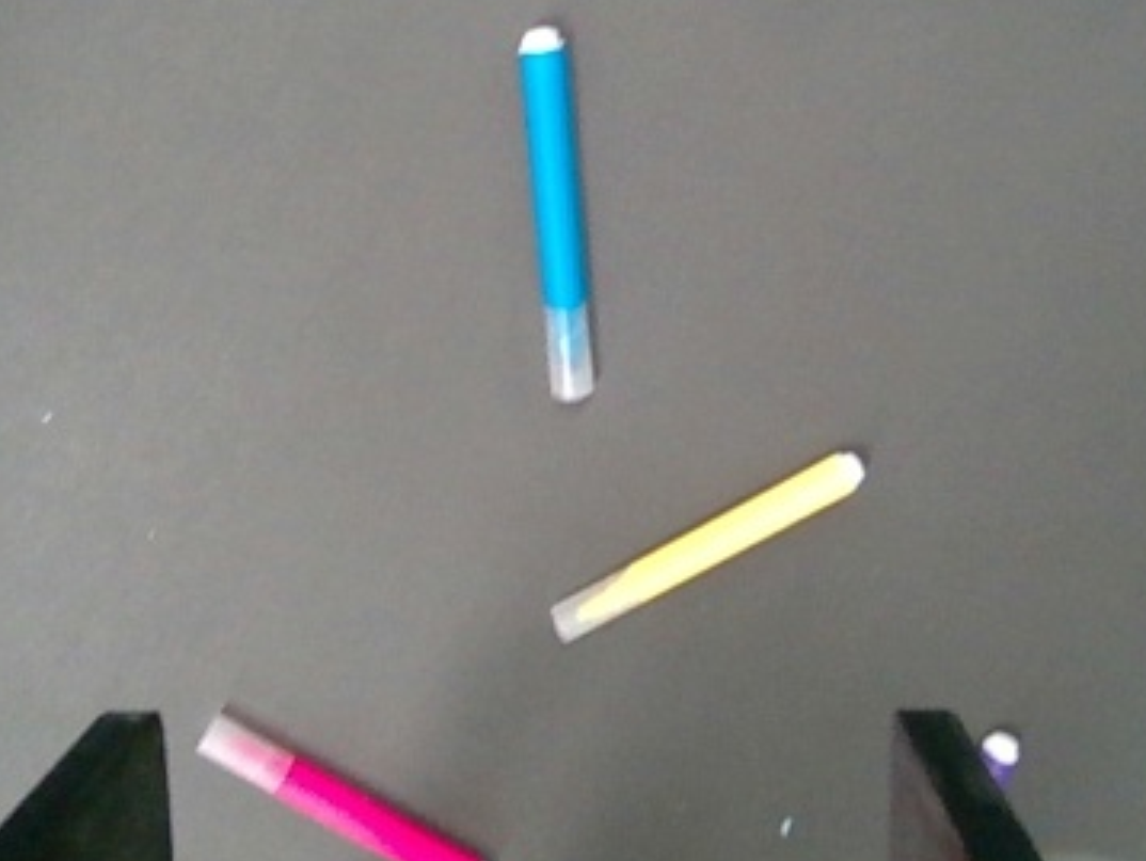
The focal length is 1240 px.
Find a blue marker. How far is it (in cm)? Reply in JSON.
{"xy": [548, 75], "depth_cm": 42.9}
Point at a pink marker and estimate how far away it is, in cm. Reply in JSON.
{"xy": [312, 792], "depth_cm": 50.1}
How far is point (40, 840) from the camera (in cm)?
12.1
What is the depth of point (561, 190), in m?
0.441
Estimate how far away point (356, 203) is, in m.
0.445
